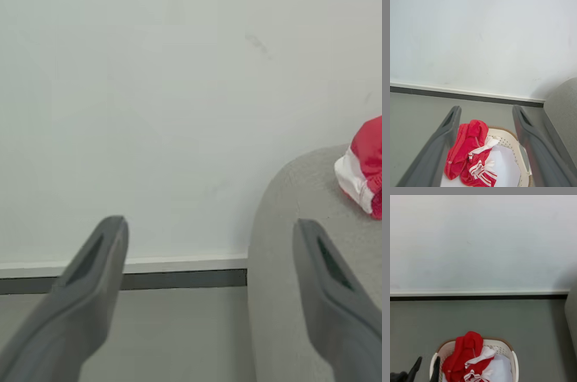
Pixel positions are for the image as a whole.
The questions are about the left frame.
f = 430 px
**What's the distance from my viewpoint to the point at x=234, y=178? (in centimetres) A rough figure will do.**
68 centimetres

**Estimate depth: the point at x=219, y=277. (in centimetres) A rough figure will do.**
77 centimetres

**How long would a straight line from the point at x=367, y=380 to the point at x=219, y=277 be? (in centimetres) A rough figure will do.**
71 centimetres

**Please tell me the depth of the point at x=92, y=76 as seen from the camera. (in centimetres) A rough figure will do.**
60 centimetres

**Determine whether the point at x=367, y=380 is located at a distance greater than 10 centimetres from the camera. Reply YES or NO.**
NO

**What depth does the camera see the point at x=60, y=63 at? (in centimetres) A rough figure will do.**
59 centimetres

